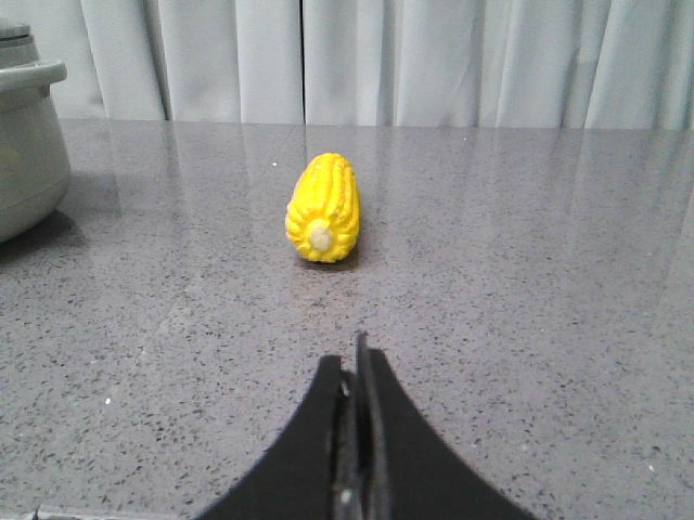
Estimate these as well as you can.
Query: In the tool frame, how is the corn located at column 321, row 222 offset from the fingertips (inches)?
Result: 0.7 inches left; 1.2 inches down; 8.7 inches forward
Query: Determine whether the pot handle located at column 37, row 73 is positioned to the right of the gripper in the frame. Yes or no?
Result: no
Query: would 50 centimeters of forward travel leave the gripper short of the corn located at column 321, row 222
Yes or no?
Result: no
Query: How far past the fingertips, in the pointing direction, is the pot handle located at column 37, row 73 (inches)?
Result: 9.4 inches
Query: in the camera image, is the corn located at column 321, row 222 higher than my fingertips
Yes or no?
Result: yes
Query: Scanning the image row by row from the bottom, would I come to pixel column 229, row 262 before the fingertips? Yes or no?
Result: no
